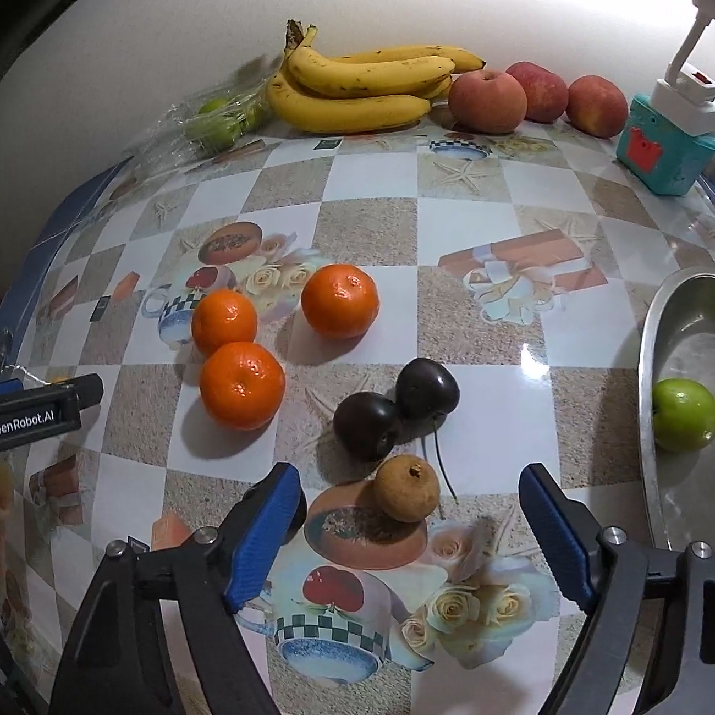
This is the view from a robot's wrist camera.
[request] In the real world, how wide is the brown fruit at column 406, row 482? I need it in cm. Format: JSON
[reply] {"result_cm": 2.5}
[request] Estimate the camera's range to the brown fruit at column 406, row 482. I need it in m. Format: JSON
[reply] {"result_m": 0.120}
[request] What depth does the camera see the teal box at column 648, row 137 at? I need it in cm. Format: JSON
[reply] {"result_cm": 18.8}
